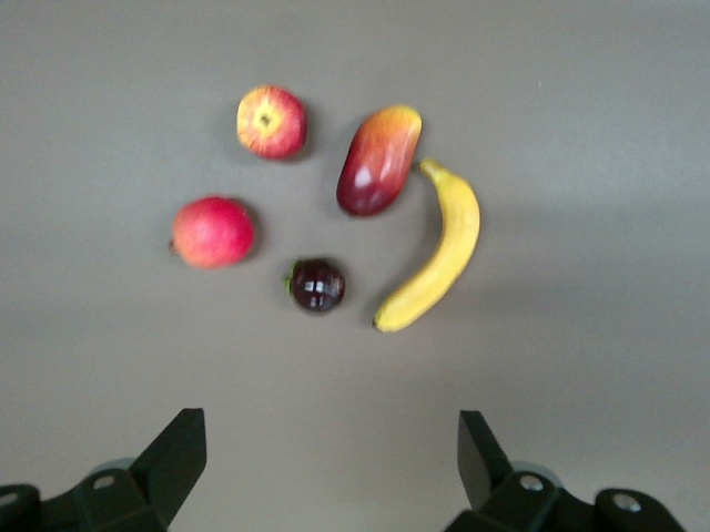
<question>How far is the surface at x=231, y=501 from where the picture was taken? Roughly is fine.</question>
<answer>The camera is separated from the surface at x=231, y=501 by 544 millimeters.</answer>
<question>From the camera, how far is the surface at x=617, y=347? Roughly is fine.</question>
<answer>Looking through the camera, the surface at x=617, y=347 is about 500 millimeters away.</answer>
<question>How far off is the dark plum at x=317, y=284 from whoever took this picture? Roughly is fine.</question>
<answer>The depth of the dark plum at x=317, y=284 is 441 millimeters.</answer>
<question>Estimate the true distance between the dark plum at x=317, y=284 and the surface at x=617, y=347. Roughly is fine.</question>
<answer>Measured point to point, the dark plum at x=317, y=284 and the surface at x=617, y=347 are 358 millimeters apart.</answer>
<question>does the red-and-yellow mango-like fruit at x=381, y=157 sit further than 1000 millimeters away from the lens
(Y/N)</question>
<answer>N.</answer>
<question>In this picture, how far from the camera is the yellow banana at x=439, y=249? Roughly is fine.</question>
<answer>In this image, the depth of the yellow banana at x=439, y=249 is roughly 454 millimeters.</answer>
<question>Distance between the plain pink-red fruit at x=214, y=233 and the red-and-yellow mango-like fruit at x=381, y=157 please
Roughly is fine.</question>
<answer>Taking depth into account, the plain pink-red fruit at x=214, y=233 and the red-and-yellow mango-like fruit at x=381, y=157 are 178 millimeters apart.</answer>
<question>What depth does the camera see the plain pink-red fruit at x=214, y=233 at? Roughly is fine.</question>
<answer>The range from the camera to the plain pink-red fruit at x=214, y=233 is 422 millimeters.</answer>
